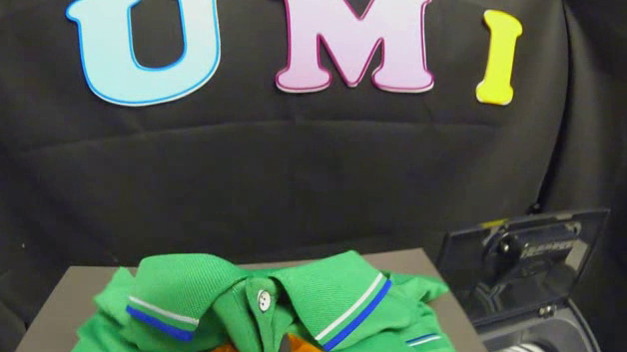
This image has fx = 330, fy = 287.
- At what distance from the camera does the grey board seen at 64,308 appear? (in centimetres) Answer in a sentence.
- The photo places the grey board seen at 64,308 at a depth of 19.8cm.
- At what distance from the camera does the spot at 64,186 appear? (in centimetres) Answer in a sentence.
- The photo places the spot at 64,186 at a depth of 58.3cm.
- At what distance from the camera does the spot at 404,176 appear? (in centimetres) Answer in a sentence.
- The photo places the spot at 404,176 at a depth of 81.9cm.
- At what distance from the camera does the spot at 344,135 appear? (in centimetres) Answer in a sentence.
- The photo places the spot at 344,135 at a depth of 73.8cm.
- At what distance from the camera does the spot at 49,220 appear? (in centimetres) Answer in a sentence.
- The photo places the spot at 49,220 at a depth of 60.3cm.
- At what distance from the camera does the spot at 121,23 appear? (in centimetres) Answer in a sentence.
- The photo places the spot at 121,23 at a depth of 48.3cm.
